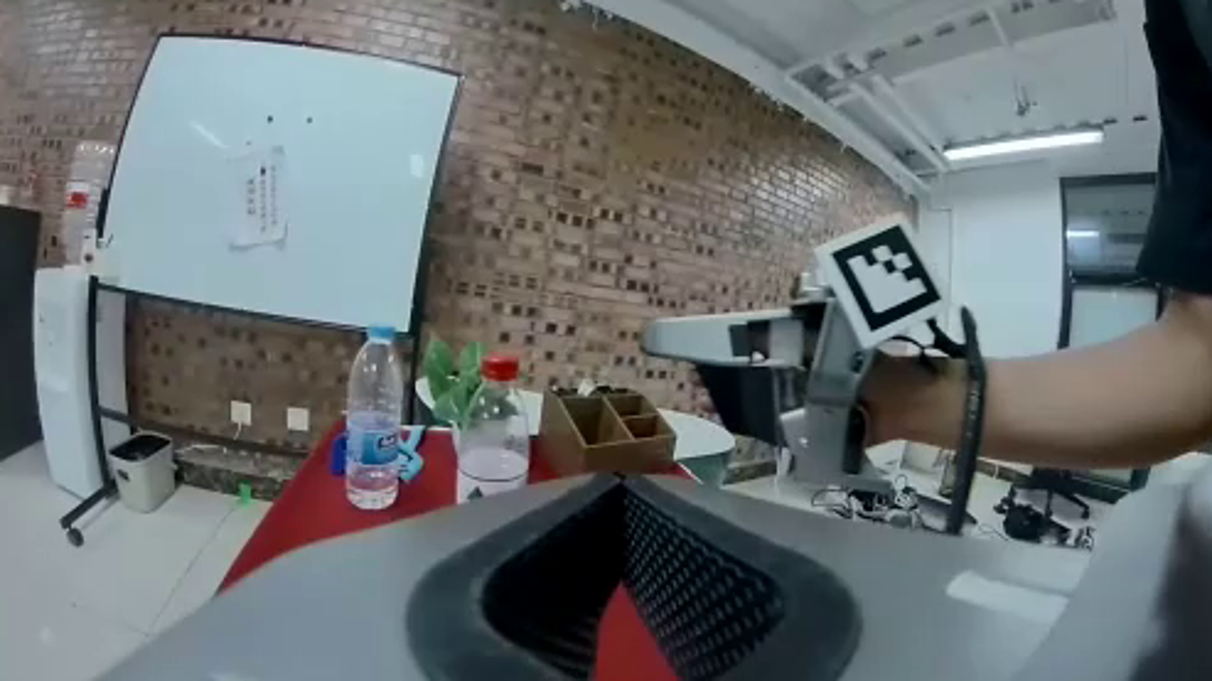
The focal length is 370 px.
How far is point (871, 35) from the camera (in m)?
1.60
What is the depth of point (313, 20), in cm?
108.7
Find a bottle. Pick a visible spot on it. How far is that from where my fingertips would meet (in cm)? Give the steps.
Where the fingertips would meet: pixel (642, 468), depth ≈ 11.0 cm
Bottle: pixel (495, 436), depth ≈ 30.3 cm
Ahead = object depth − fingertip depth = 30.3 − 11.0 = 19.3 cm
Right of the fingertips ≈ -11.4 cm
Down from the fingertips ≈ 6.7 cm
Straight-line distance = √(ahead² + right² + down²) = √(19.3² + (-11.4)² + 6.7²) = 23.4 cm
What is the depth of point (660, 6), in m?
1.75
